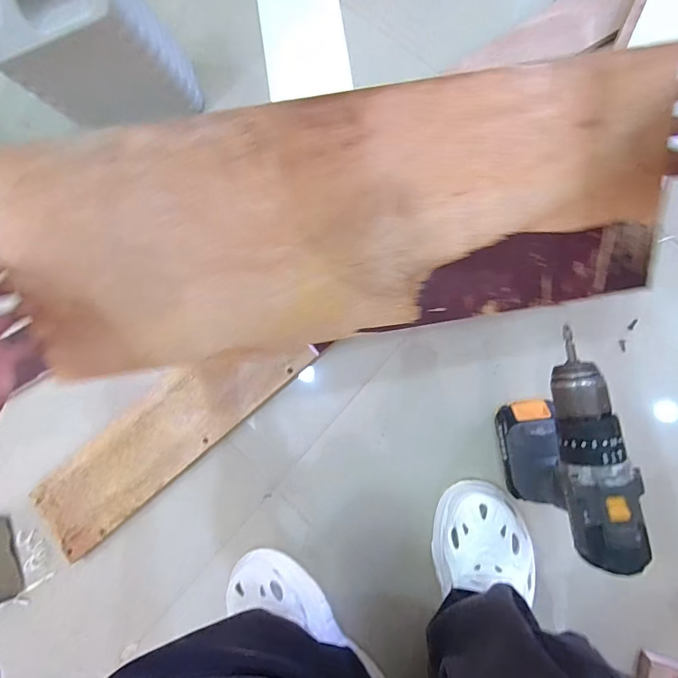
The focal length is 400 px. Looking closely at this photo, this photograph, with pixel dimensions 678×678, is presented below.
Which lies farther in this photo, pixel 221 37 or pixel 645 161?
pixel 221 37

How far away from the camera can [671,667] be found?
1.518ft

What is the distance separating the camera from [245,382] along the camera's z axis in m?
0.559

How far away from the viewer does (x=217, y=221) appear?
0.351 meters

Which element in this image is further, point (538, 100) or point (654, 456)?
point (654, 456)

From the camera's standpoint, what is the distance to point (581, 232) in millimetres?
372

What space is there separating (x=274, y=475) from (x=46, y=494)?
334mm

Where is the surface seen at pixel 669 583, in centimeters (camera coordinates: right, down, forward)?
(39.8, 29.2, 47.7)

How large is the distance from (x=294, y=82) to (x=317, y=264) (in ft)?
1.300

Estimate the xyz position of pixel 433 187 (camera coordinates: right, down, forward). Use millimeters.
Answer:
(85, -136, 345)

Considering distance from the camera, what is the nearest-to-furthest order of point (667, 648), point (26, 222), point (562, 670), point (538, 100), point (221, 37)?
point (562, 670), point (538, 100), point (26, 222), point (667, 648), point (221, 37)

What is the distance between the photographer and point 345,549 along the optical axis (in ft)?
1.793

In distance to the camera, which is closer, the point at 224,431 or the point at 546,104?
the point at 546,104

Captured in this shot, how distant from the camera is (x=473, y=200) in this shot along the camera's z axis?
1.156 ft

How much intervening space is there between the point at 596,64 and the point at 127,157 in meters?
0.397

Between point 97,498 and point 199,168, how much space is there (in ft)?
1.657

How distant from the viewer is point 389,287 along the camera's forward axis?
39.1 centimetres

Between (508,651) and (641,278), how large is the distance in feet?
1.176

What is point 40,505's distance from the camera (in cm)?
60.9

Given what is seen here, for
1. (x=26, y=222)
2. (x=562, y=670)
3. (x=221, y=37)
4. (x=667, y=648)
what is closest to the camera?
(x=562, y=670)

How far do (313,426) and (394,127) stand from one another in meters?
0.388

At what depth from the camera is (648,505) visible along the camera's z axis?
1.622ft

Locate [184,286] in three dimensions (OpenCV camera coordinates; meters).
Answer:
(-0.145, -0.051, 0.381)
